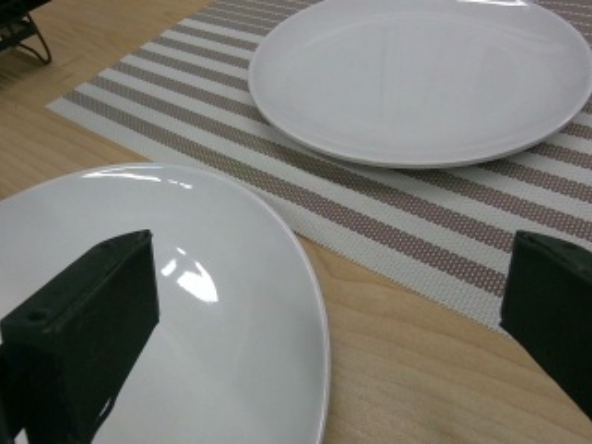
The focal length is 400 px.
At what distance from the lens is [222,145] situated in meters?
0.24

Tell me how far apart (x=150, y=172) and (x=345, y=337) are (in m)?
0.12

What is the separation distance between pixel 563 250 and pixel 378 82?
0.20m

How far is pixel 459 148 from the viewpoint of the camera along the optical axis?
195 mm

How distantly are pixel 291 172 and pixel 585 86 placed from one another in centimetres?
16.1

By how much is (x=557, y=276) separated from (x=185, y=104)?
0.830ft

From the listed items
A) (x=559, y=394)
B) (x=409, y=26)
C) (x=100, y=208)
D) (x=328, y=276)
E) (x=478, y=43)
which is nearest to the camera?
(x=559, y=394)

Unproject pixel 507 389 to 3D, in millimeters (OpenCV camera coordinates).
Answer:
(74, 59, 140)

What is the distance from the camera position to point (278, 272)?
0.16m

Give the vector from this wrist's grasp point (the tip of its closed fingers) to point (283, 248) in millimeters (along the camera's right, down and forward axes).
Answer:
(-13, 4, 50)

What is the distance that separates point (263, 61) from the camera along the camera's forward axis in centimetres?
26.7

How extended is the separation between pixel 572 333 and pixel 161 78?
0.30 meters

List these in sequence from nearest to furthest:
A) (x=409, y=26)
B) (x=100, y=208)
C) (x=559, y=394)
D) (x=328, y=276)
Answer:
(x=559, y=394)
(x=328, y=276)
(x=100, y=208)
(x=409, y=26)

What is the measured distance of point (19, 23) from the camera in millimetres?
324

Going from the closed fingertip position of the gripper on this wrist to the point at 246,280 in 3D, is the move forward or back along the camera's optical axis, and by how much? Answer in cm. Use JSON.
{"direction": "forward", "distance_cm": 5.6}

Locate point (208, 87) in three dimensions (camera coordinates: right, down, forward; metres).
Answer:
(-0.063, -0.096, 0.286)

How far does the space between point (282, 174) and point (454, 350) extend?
0.12m

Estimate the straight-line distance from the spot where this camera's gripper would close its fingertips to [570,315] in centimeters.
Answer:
5.8

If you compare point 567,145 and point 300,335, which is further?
point 567,145

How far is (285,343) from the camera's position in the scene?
0.475ft

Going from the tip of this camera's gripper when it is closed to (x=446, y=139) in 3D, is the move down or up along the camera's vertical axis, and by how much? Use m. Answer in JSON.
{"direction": "up", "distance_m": 0.050}

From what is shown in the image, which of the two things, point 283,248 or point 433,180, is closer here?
point 283,248

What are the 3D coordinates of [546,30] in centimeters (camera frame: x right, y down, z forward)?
(15.8, -12.1, 25.2)

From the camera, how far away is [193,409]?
14.4 cm

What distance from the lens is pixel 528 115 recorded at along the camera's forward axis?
211 millimetres

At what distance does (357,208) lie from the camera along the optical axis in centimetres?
20.0

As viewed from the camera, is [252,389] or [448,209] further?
[448,209]
